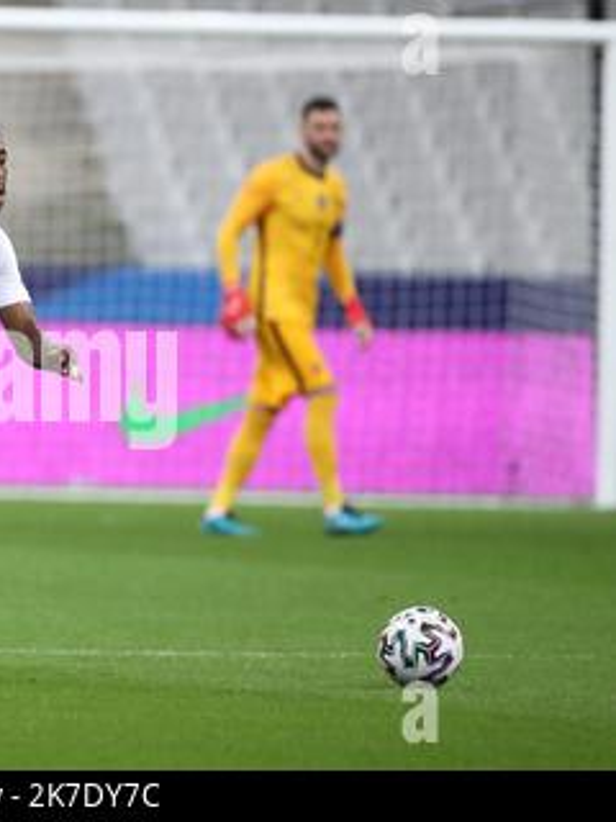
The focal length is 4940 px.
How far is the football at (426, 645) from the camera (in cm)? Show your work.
Edge pixels: (376, 645), (465, 645)
Actual span ~ 29.1 cm
Apparent span = 465 - 376 = 89 px
Depth = focal length * actual span / apparent span = 4940 * 29.1 / 89 = 1615.2 cm
